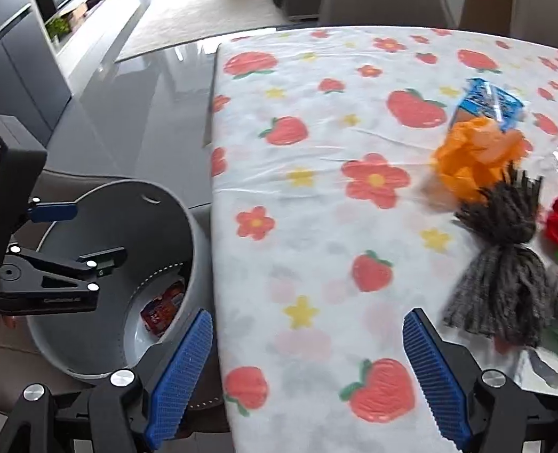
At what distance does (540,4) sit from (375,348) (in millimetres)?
1228

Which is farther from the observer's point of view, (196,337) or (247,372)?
(247,372)

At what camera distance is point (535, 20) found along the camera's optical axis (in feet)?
2.197

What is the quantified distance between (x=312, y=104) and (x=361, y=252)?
0.202 metres

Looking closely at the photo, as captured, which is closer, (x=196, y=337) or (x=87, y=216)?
(x=196, y=337)

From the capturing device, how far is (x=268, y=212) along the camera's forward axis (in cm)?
29.6

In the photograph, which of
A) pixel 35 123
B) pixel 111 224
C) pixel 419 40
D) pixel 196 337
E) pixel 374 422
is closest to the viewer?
pixel 196 337

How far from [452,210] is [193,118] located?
1543 millimetres

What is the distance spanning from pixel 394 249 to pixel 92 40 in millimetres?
3443

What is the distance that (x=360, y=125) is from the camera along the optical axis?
348mm

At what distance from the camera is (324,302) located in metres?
0.247

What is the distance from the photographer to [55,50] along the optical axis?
1964mm

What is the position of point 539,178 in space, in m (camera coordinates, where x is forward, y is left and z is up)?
(0.210, -0.218, 0.042)

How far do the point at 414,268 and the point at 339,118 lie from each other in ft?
0.643

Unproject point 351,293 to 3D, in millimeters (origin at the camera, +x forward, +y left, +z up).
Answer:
(248, -56, -53)

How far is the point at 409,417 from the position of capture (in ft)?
0.627

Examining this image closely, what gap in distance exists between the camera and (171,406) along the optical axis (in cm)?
7.8

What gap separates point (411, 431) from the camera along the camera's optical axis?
0.608ft

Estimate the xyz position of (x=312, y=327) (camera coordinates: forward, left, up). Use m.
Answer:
(0.237, -0.025, -0.076)

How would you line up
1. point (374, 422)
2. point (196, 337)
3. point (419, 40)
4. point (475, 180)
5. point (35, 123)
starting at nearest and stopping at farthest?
point (196, 337) < point (374, 422) < point (475, 180) < point (419, 40) < point (35, 123)

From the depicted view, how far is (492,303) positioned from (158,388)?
23.2 cm

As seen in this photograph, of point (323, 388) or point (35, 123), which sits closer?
point (323, 388)

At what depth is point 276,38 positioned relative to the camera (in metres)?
0.481
